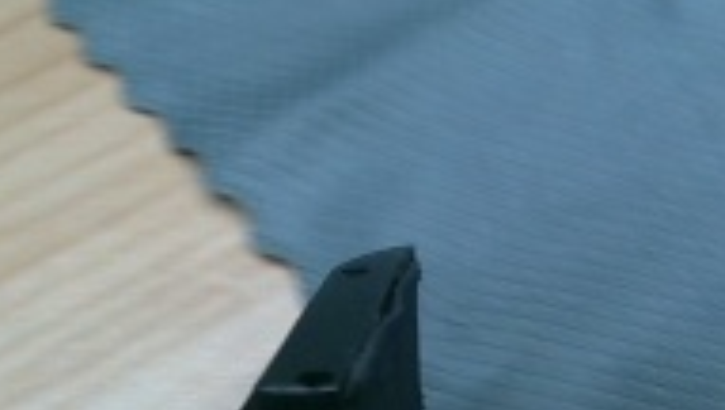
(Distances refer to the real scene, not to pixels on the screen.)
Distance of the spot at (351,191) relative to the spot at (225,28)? 4.5 cm
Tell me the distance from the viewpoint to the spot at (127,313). 13.4 cm
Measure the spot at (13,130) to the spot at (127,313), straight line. 4.4 cm
